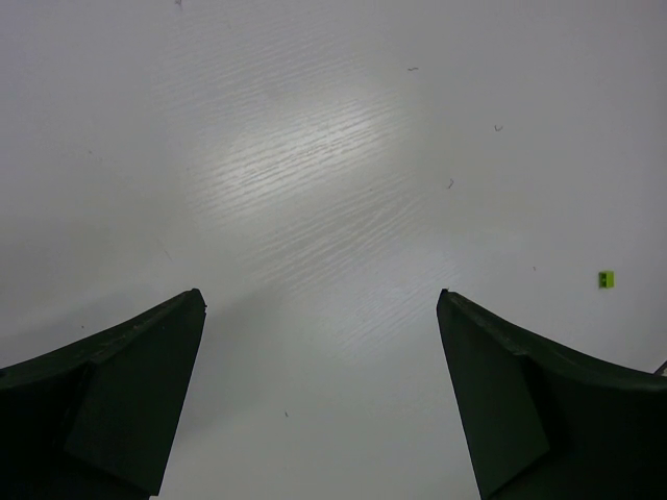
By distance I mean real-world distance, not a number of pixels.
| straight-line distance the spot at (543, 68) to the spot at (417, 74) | 13.1 cm. |
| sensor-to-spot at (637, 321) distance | 42.2 cm. |
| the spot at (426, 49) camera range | 29.4 cm. |
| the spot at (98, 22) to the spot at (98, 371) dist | 20.6 cm. |
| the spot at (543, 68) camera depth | 34.3 cm. |
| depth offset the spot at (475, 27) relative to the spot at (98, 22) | 10.0 cm. |
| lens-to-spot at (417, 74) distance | 29.2 cm. |
